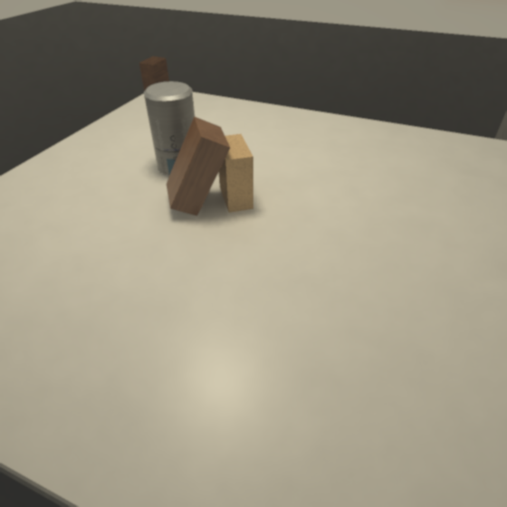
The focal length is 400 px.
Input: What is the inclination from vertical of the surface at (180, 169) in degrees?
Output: 28 degrees
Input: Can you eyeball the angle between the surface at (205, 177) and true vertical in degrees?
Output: 0 degrees
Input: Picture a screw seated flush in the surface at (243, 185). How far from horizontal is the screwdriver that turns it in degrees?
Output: 0 degrees
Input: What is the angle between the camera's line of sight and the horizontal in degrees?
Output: 42 degrees
